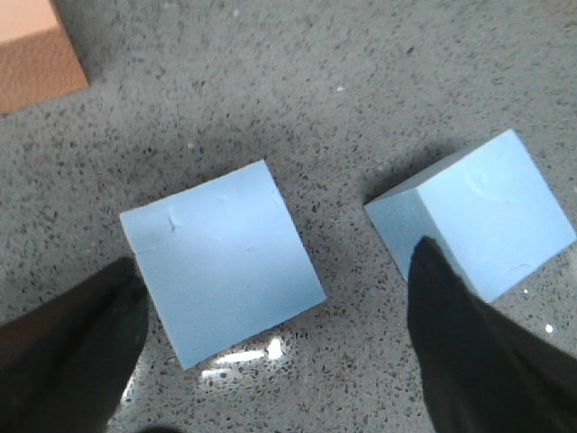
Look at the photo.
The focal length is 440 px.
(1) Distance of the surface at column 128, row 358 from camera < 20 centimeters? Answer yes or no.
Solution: Yes.
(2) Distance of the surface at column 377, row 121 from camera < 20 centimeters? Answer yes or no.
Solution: No.
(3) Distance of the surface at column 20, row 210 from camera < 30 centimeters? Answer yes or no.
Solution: Yes.
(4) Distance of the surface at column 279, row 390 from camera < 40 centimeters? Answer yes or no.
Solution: Yes.
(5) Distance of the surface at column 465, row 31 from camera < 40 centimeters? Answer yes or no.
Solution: Yes.
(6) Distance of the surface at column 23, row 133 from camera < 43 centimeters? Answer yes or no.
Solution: Yes.
